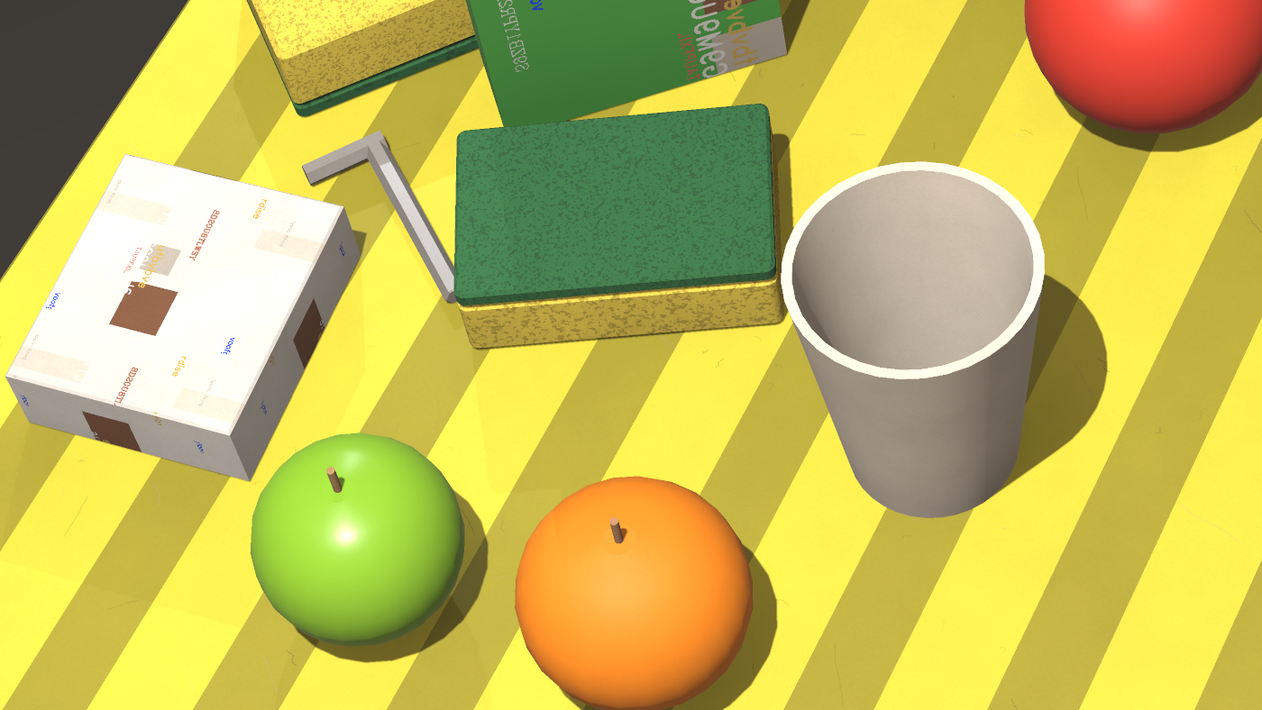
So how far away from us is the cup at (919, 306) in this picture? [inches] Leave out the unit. 40.5
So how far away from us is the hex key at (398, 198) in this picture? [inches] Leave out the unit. 43.7
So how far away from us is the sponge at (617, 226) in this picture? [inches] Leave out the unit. 41.9
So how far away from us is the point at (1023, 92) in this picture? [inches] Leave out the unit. 43.6
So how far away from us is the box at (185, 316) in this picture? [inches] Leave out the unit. 42.1
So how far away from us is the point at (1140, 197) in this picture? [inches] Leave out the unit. 42.5
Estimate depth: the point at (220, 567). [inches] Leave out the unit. 41.4
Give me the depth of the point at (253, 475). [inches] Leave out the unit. 42.1
